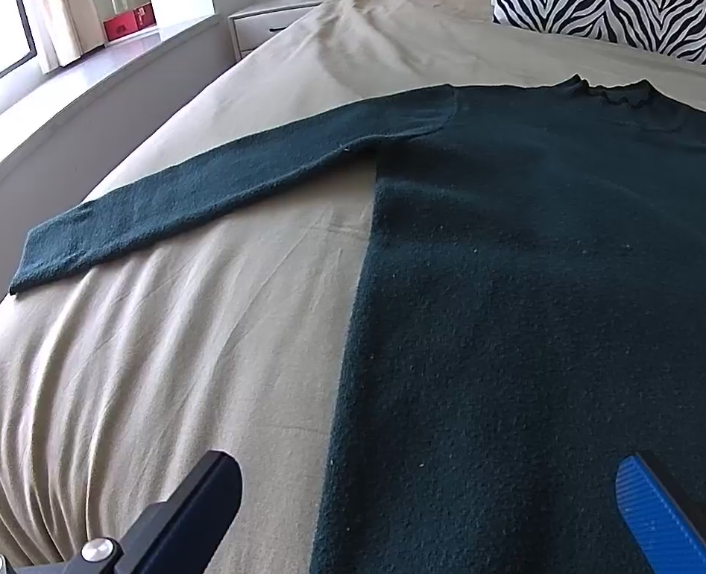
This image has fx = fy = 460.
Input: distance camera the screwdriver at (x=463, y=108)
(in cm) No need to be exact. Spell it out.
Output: not in the image
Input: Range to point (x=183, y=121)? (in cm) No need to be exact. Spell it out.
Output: fifty centimetres
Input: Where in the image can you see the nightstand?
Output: (x=270, y=16)
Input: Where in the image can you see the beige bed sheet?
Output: (x=165, y=369)
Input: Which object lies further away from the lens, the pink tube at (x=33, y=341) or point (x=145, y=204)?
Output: not in frame
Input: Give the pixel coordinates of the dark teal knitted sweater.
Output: (x=575, y=325)
